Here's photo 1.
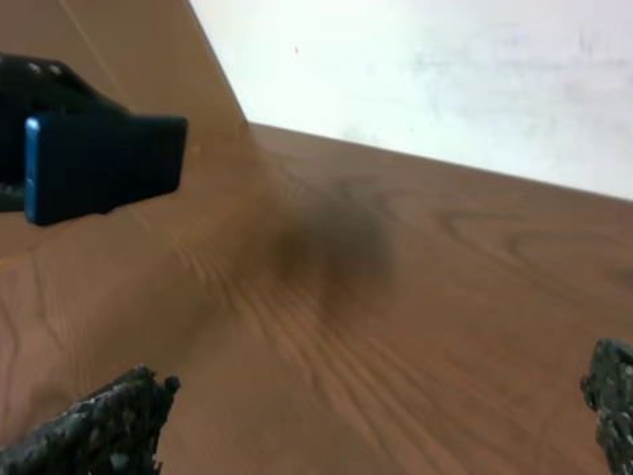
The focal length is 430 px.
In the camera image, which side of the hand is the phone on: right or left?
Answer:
left
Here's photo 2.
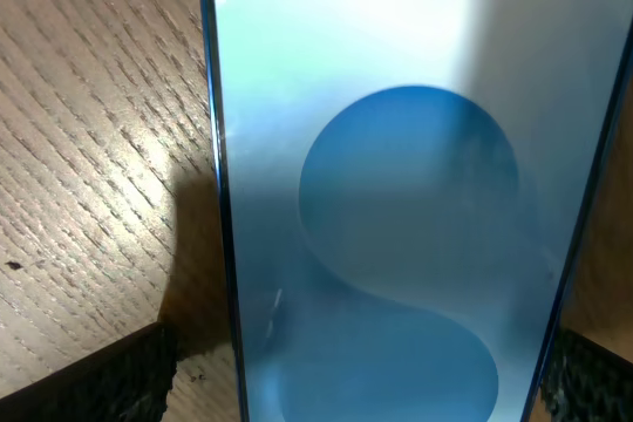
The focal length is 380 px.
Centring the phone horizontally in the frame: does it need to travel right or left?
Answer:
left
